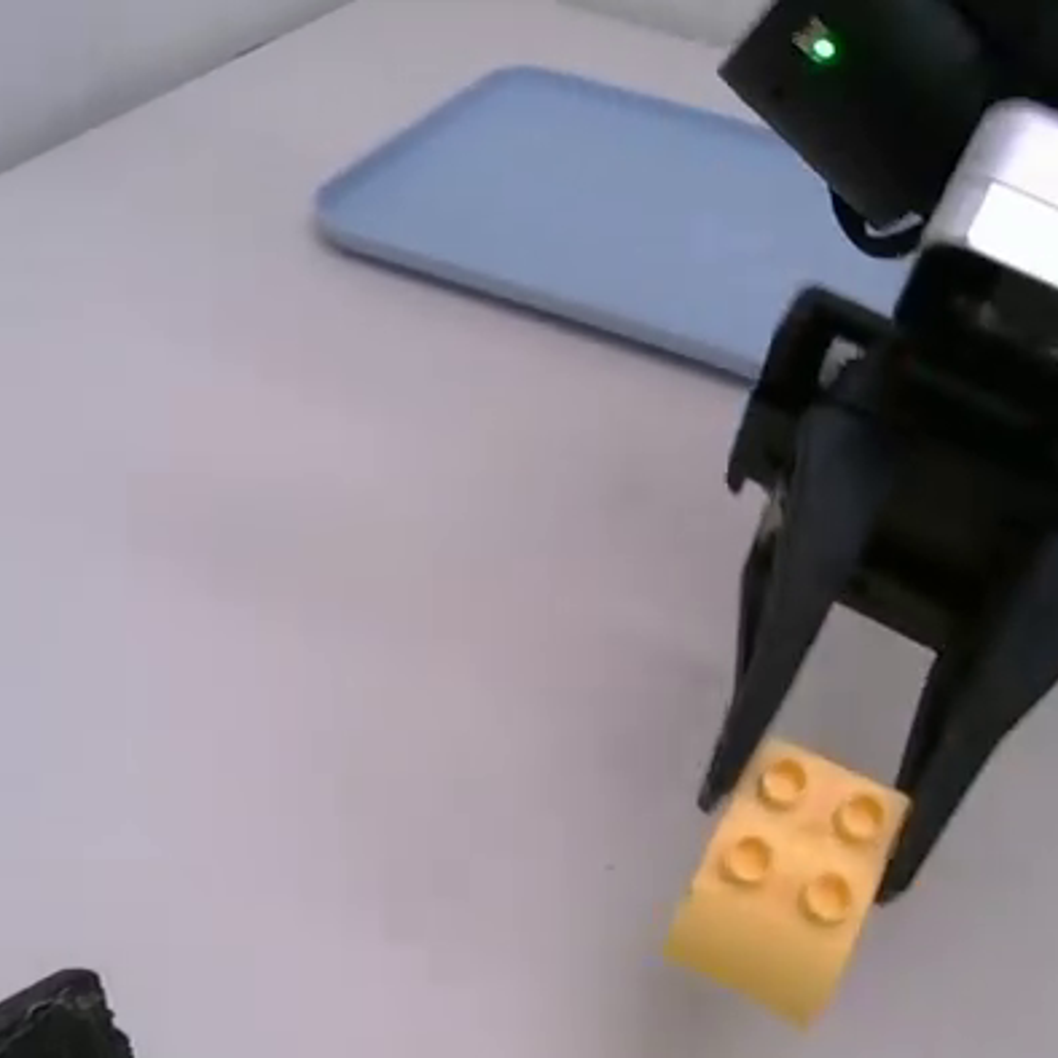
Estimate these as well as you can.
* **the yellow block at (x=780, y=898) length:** 2 in
